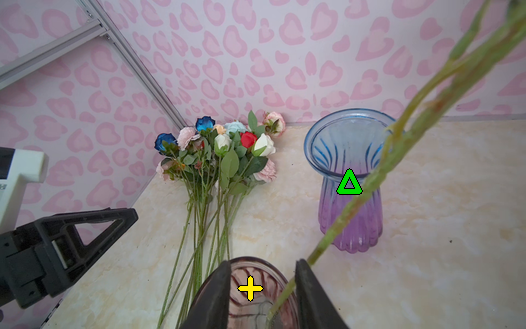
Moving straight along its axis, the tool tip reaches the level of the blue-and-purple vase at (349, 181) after 89 millimeters.
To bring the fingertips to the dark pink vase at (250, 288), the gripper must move 9 millimeters to the left, 88 millimeters down and 45 millimeters forward.
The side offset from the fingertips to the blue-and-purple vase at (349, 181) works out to 87 millimeters to the right.
